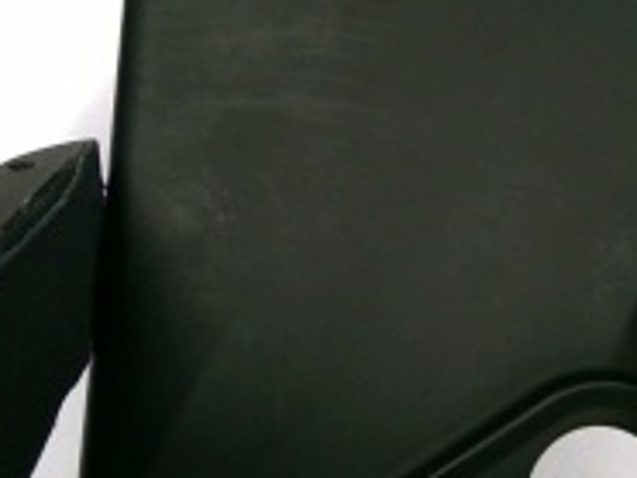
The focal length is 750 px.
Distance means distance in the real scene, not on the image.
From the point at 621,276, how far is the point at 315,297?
3.5cm

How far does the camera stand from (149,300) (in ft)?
0.28

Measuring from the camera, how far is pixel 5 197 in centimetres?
8.1

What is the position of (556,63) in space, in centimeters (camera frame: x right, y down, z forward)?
(2.9, -2.1, 8.8)

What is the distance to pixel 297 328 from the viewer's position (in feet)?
0.27

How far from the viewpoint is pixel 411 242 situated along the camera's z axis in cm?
8.5

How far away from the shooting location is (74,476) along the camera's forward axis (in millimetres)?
203

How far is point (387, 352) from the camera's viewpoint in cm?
8.3

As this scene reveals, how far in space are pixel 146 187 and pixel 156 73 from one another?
0.01 m

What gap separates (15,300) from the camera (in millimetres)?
74

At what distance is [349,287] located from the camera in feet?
0.28

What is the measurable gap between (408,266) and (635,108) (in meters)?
0.03

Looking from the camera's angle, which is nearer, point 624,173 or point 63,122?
point 624,173

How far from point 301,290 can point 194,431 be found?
19mm

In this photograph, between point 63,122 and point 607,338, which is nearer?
point 607,338

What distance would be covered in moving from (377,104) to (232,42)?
19 mm

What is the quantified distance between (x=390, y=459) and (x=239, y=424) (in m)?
0.02

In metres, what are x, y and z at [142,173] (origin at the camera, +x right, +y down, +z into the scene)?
(-0.020, -0.008, 0.087)

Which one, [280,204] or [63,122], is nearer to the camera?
[280,204]

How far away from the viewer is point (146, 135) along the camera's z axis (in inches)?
3.47

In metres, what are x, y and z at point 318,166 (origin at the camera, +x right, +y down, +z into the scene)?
(0.000, -0.008, 0.086)
